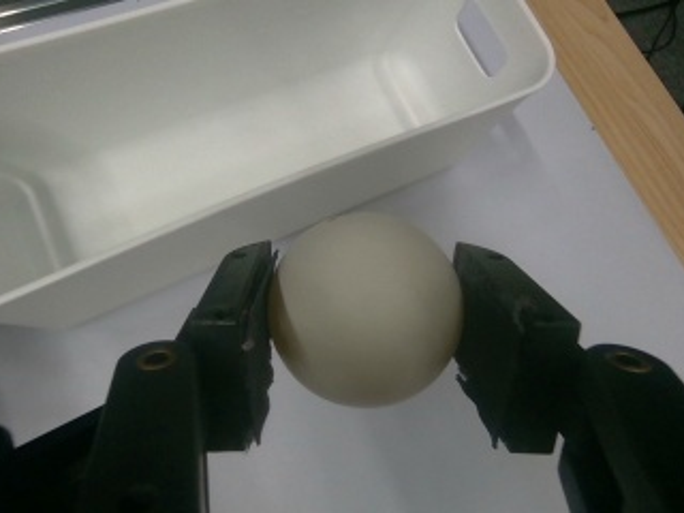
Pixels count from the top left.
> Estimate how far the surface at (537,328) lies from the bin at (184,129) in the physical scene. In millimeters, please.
251mm
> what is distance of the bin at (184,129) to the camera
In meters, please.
0.273m
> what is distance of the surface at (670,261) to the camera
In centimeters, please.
31.3cm
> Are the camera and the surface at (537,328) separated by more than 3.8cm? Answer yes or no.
yes
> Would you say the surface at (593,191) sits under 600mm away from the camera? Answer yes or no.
yes
